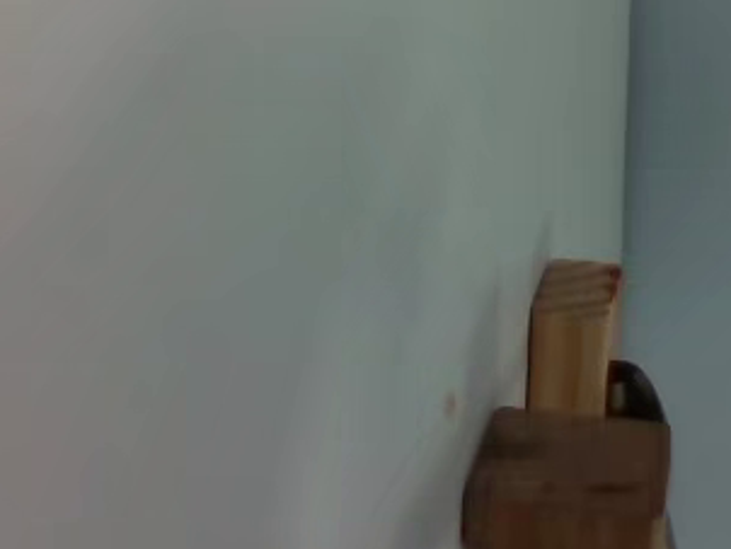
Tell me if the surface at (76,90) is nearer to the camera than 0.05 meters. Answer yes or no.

no

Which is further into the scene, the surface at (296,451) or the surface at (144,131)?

surface at (296,451)

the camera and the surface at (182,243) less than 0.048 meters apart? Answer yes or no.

no

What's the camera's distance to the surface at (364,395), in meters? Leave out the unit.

0.15

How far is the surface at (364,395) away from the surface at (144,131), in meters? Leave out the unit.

0.07

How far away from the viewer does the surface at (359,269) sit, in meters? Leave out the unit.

0.14

